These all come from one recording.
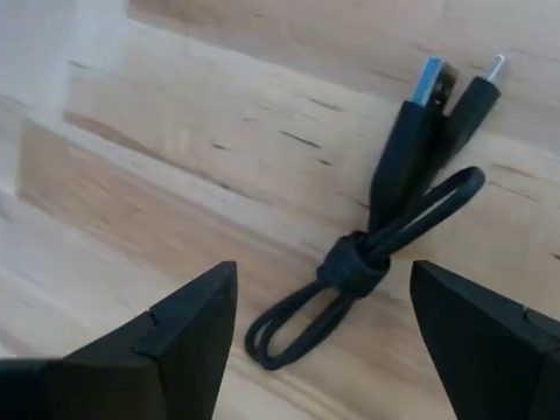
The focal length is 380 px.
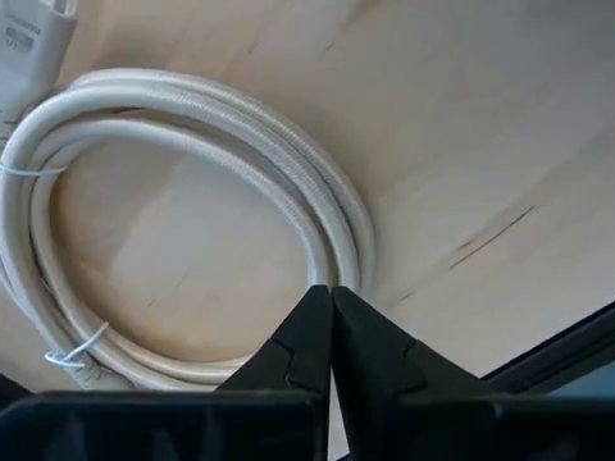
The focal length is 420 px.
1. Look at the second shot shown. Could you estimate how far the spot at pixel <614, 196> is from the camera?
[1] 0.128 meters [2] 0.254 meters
[1] 0.128 meters
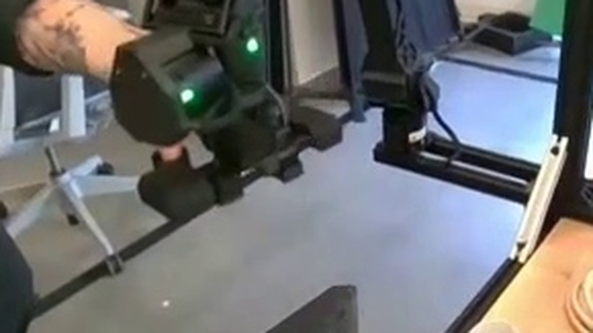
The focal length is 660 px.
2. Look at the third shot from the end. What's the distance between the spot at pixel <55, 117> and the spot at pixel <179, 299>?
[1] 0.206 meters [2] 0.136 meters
[2] 0.136 meters
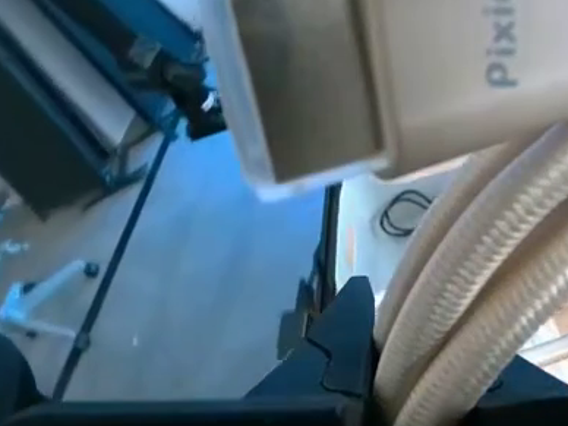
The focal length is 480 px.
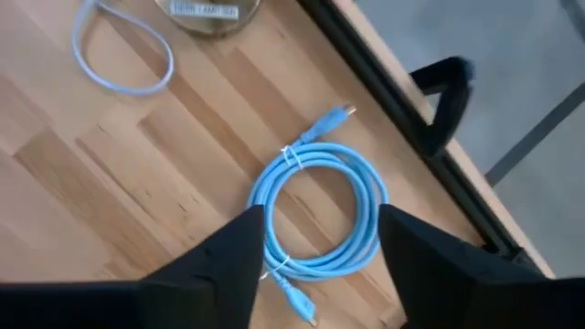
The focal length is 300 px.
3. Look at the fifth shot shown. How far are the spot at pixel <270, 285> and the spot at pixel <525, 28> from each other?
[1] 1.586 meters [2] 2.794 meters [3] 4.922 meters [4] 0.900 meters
[1] 1.586 meters
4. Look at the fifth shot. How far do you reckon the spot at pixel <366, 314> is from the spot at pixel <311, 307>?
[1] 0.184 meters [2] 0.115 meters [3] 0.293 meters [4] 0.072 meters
[4] 0.072 meters
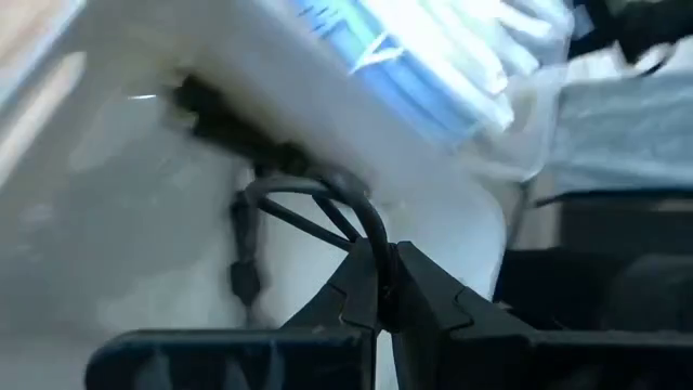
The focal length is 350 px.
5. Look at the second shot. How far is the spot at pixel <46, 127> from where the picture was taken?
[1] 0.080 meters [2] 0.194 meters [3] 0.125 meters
[3] 0.125 meters
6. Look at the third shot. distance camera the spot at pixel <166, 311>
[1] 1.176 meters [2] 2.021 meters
[2] 2.021 meters
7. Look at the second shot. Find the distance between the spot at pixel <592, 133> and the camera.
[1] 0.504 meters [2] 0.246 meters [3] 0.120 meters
[3] 0.120 meters
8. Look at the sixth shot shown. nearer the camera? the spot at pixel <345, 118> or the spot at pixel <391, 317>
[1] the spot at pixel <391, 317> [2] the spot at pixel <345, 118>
[1] the spot at pixel <391, 317>
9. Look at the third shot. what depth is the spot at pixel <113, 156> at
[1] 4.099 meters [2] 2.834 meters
[2] 2.834 meters
